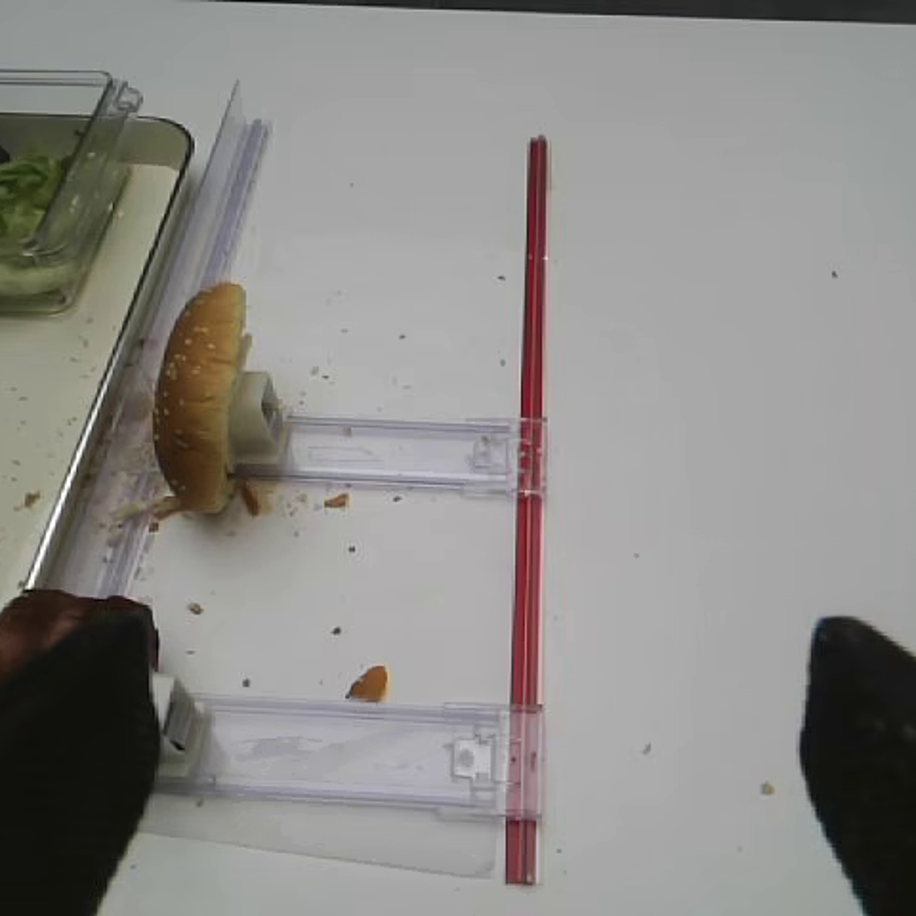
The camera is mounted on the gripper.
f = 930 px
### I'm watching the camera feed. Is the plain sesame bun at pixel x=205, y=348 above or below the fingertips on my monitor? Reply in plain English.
In the image, the plain sesame bun at pixel x=205, y=348 is above the fingertips.

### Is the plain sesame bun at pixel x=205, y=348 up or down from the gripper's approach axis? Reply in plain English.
In the gripper's own frame, the vertical direction toward the plain sesame bun at pixel x=205, y=348 is down.

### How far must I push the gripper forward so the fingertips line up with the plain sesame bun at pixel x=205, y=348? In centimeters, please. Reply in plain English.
For the fingertips to be even with the plain sesame bun at pixel x=205, y=348, the arm must advance 23.2 cm.

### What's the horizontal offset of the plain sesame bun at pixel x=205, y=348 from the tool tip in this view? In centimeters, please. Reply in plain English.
The horizontal offset in the image from the tool tip to the plain sesame bun at pixel x=205, y=348 is 10.0 cm left.

